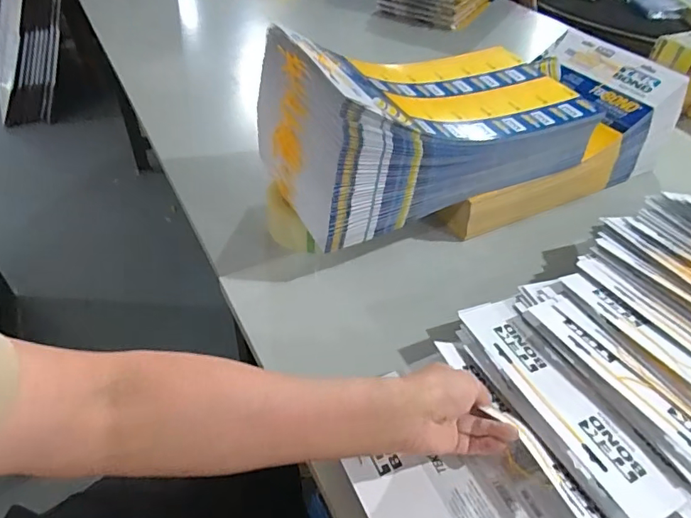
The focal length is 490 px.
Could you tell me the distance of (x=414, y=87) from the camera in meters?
0.681

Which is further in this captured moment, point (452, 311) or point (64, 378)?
point (452, 311)

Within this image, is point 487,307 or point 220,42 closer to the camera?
point 487,307

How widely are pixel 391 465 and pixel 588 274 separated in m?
0.319

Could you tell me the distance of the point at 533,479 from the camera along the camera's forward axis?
0.442 m

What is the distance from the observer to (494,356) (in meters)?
0.498

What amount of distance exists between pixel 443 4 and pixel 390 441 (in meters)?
1.142

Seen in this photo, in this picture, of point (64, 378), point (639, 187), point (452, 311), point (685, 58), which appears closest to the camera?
point (64, 378)

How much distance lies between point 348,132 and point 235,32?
123.6cm

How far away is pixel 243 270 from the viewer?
63.9cm

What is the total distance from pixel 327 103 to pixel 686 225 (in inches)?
19.35

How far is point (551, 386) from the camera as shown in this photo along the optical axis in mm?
475

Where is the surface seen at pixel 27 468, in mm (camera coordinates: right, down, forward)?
(-193, 127, 293)

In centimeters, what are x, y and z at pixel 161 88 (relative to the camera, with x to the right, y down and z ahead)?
(-70.0, -65.1, 183.7)

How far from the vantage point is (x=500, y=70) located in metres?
0.739

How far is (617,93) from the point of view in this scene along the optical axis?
2.503 ft

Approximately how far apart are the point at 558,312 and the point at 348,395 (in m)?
0.270

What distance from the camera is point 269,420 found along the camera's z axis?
0.355 metres

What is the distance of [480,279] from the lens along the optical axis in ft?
2.093

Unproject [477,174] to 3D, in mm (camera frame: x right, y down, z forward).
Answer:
(170, -109, 629)

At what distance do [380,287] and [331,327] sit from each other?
0.084 meters

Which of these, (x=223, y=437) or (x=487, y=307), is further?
(x=487, y=307)

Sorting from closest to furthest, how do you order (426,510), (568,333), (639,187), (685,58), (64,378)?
(64,378), (426,510), (568,333), (639,187), (685,58)
